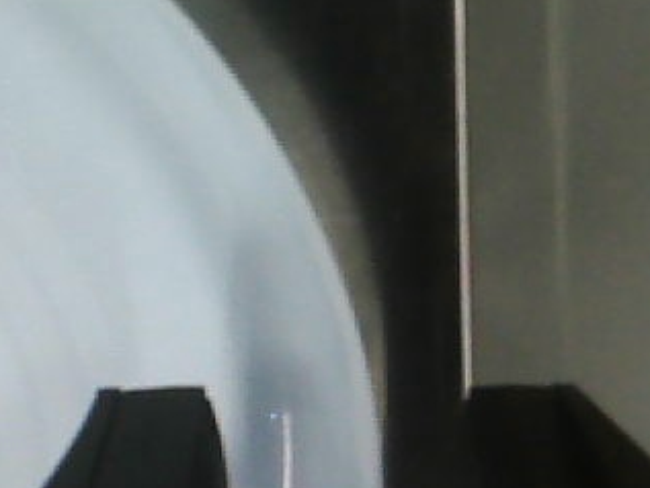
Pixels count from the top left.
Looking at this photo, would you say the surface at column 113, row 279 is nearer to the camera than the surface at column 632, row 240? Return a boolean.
true

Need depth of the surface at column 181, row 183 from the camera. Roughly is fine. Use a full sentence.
Measured from the camera, the surface at column 181, row 183 is 142 millimeters away.

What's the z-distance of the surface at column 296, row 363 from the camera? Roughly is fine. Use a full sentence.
Measured from the camera, the surface at column 296, row 363 is 137 millimeters away.

